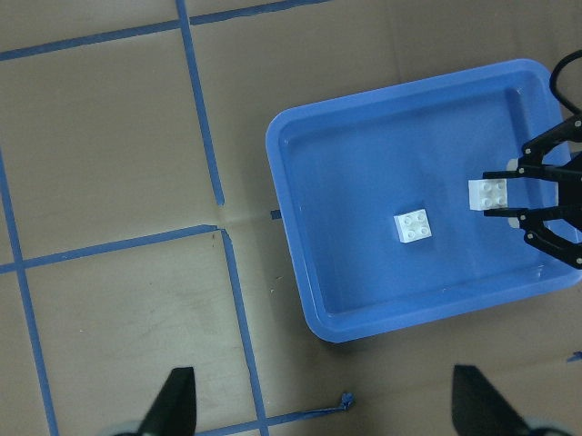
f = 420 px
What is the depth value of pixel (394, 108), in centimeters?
49.0

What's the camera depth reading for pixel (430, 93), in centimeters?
47.9

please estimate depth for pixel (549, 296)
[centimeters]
50.8

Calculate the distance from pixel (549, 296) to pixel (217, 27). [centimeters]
51.0

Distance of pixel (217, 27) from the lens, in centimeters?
49.1

